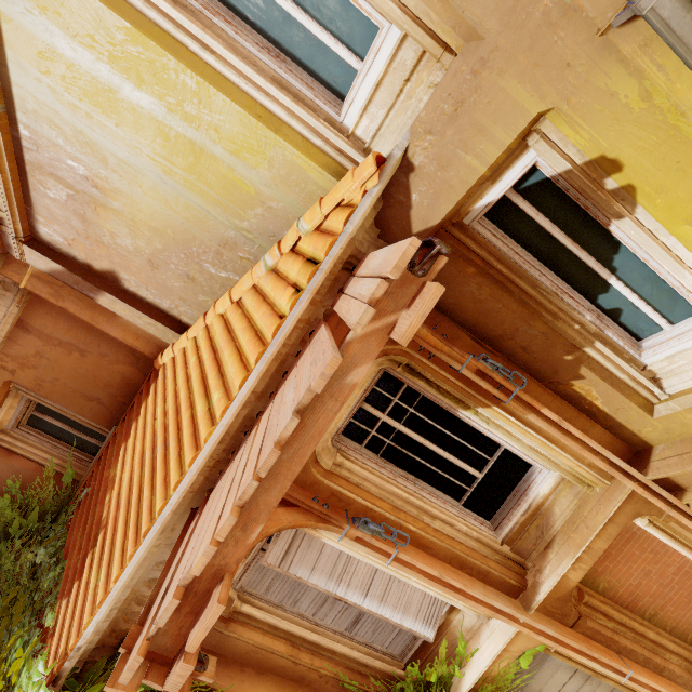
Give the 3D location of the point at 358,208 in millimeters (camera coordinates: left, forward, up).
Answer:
(-97, 2707, 1079)

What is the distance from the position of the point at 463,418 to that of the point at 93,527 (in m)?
4.77

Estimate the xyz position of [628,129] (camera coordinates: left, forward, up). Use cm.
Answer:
(-183, 224, 140)

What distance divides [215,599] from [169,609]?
259 mm

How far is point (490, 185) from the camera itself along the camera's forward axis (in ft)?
9.56

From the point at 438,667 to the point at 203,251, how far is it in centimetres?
605

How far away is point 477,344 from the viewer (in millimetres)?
3738

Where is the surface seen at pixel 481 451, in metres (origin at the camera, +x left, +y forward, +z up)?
(-1.77, 4.52, -1.38)

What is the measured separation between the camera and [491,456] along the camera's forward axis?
179 inches

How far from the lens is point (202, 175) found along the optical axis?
3289mm

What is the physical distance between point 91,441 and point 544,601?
754cm

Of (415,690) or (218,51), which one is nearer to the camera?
(218,51)

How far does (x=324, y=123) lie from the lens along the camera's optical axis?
112 inches

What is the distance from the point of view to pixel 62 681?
3.31 metres

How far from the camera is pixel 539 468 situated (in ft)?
15.0

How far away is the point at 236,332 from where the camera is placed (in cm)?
356

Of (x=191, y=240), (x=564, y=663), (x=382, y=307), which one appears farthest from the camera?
(x=564, y=663)

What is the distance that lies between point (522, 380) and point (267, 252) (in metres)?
3.11

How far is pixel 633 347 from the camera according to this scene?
3662 mm

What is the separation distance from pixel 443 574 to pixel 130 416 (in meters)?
5.01

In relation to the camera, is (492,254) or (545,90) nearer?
(545,90)

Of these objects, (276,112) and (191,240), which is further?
(191,240)

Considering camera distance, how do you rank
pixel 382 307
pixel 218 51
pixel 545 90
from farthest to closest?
1. pixel 218 51
2. pixel 545 90
3. pixel 382 307
